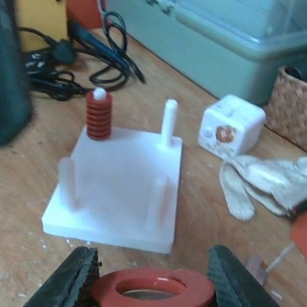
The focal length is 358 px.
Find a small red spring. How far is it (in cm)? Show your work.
Location: (99, 115)
Edge pixels: (99, 87), (99, 140)
Apparent span = 140 − 87 = 53 px
Physical span ≈ 6.2 cm
Depth = focal length × physical span / apparent span = 358 × 6.2 / 53 = 41.9 cm
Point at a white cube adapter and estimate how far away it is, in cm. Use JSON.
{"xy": [231, 127], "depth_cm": 40.4}
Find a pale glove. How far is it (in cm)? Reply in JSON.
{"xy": [273, 184], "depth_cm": 34.6}
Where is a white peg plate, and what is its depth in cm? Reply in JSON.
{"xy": [121, 188], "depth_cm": 36.3}
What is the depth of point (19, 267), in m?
0.30
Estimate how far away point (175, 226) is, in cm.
35.0
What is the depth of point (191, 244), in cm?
33.5
